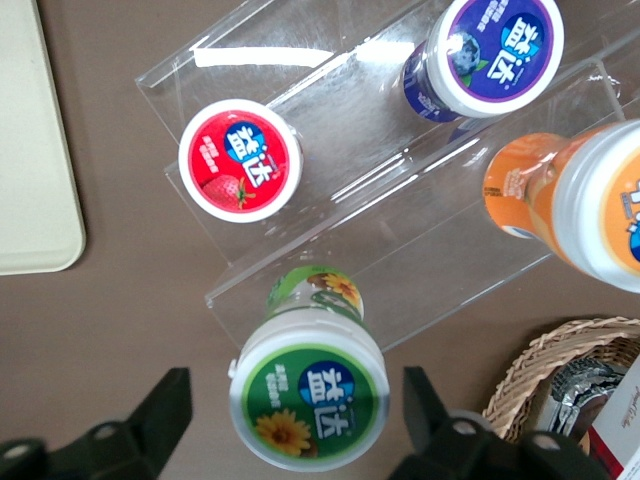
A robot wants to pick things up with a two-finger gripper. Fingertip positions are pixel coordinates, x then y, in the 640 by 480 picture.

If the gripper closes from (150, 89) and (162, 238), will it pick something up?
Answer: No

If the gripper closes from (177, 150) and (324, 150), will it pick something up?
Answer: Yes

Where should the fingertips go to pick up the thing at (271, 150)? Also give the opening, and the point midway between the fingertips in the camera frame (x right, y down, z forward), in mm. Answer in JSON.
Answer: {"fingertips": [[244, 84], [256, 234]], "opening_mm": 77, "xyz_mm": [-38, -41, 201]}

